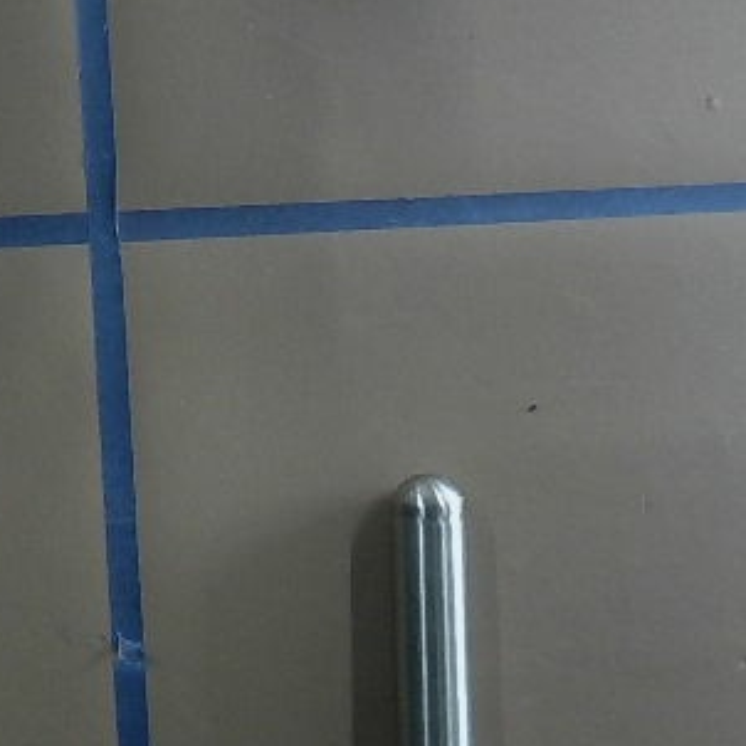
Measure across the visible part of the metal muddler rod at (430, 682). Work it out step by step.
Physical size ≈ 2.1 cm
Edges: (401, 683), (468, 682)
Size in pixels = √((468 − 401)² + (683 − 682)²) = 67 px
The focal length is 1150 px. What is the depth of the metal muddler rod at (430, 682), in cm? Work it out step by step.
Depth = focal length × physical size / size in pixels = 1150 × 2.1 / 67 = 36.0 cm
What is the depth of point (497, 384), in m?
0.38
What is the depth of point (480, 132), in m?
0.38
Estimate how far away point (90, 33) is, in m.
0.36
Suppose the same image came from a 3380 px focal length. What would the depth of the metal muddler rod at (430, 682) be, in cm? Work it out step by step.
Depth = focal length × physical size / size in pixels = 3380 × 2.1 / 67 = 105.9 cm
